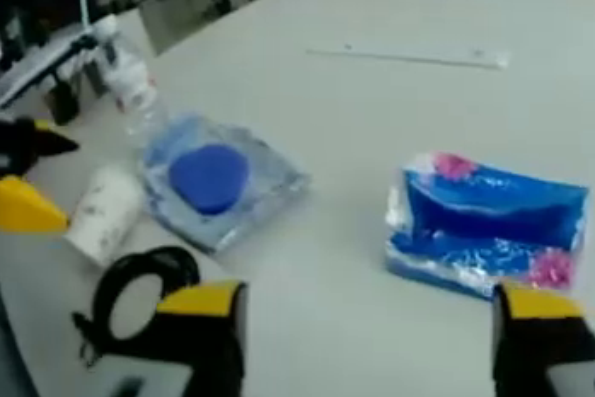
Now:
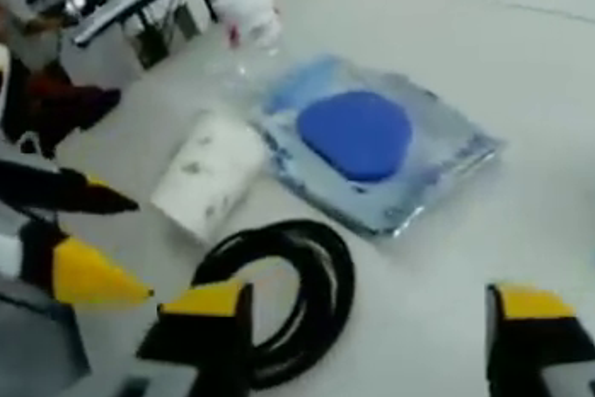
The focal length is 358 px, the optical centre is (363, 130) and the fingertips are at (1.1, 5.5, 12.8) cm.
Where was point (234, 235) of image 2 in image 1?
[121, 260]
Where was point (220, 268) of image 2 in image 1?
[112, 285]
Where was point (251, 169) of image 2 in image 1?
[133, 210]
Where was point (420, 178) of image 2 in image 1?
[241, 208]
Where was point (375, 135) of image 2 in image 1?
[220, 178]
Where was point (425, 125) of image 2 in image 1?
[258, 167]
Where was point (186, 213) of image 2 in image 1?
[88, 244]
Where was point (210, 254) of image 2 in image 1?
[105, 275]
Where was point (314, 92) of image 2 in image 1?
[182, 147]
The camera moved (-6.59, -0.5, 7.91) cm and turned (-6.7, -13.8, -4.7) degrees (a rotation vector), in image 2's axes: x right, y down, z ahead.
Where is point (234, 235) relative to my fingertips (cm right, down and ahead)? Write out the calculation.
In image 1: (121, 260)
Lens distortion: too large to triangulate
Depth ≈ 22.2 cm
Right of the camera ≈ -8.7 cm
Down from the camera ≈ 7.1 cm
From the fingertips = (right, down, depth) - fingertips = (-8.7, 7.1, 22.2) - (1.1, 5.5, 12.8) = (-9.8, 1.6, 9.4) cm
Is that point where the fingertips would close? no
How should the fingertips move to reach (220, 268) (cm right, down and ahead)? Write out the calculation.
In image 1: (112, 285)
Lens distortion: too large to triangulate
Depth ≈ 20.7 cm
Right of the camera ≈ -9.3 cm
Down from the camera ≈ 9.0 cm
From the fingertips = (right, down, depth) - fingertips = (-9.3, 9.0, 20.7) - (1.1, 5.5, 12.8) = (-10.4, 3.5, 7.9) cm
Is that point where the fingertips would close? no
